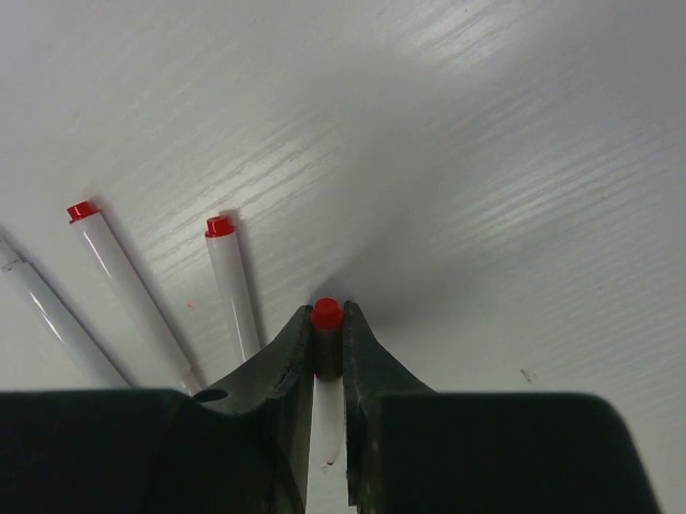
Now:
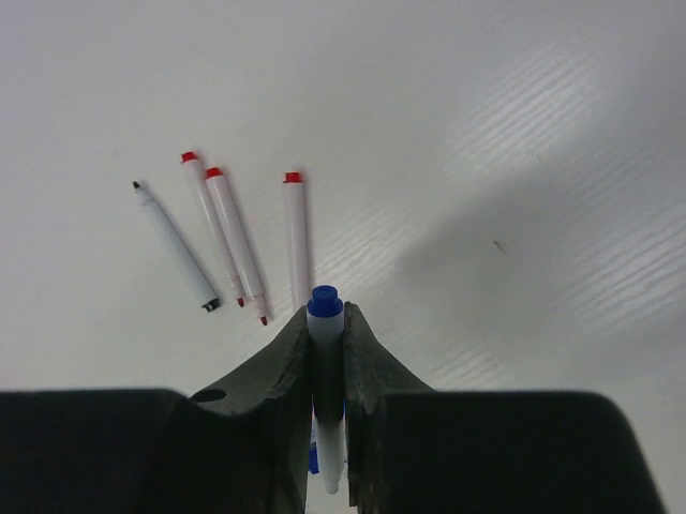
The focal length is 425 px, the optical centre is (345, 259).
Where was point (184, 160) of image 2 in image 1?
[76, 217]
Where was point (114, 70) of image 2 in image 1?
out of view
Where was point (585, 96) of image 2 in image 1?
[668, 222]
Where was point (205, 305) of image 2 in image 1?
hidden
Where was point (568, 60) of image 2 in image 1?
[661, 173]
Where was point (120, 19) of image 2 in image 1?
out of view
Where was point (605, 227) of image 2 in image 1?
[646, 369]
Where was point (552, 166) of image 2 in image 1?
[606, 297]
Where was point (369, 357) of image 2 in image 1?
on the gripper
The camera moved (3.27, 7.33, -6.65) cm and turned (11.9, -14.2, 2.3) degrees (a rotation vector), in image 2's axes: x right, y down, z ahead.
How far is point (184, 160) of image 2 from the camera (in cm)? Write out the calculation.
Same point in image 1: (76, 217)
Lens distortion: small
Corrected for the turn = (76, 217) rotated by (-11.9, 14.2, -2.3) degrees = (206, 313)
Disparity in y = 313 − 160 = 153 px
Pixels from centre = 313 − 259 = 54 px
Depth = (focal length × move down − pixels from centre × move ahead) / disparity = (425 × 7.33 − 54 × (-6.65)) / 153 = (3115.25 − (-359.1)) / 153 = 3474.35 / 153 = 22.7 cm
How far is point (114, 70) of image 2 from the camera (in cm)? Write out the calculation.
Same point in image 1: out of view, so can't triangulate
Estimated depth ≈ 23.9 cm
